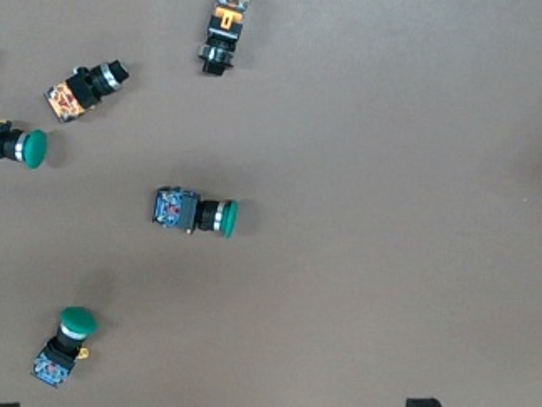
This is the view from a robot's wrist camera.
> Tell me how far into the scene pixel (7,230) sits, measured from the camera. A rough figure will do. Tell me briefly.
That's 654 mm.
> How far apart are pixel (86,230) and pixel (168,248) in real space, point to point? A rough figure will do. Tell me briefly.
About 85 mm.
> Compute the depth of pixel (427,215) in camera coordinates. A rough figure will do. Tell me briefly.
Pixel (427,215) sits about 657 mm away.
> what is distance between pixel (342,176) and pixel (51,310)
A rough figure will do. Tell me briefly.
approx 331 mm
